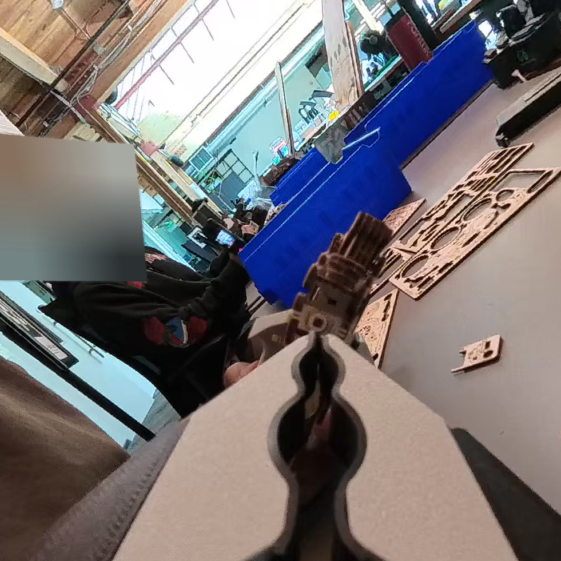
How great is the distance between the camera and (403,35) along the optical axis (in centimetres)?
120.0

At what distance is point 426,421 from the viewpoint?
8.9 cm

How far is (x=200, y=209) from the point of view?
4213 millimetres

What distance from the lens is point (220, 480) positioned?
0.253ft

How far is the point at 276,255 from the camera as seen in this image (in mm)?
722

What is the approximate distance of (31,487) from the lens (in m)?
0.249

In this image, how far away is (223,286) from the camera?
1242mm

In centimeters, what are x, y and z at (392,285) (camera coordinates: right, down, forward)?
(12.2, 0.9, 49.7)

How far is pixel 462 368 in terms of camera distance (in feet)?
0.932

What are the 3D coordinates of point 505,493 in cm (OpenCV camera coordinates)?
(3.9, 3.7, 7.1)

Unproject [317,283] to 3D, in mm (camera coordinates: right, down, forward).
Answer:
(14, 3, 169)

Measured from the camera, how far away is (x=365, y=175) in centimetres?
72.3

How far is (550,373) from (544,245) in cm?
14.2
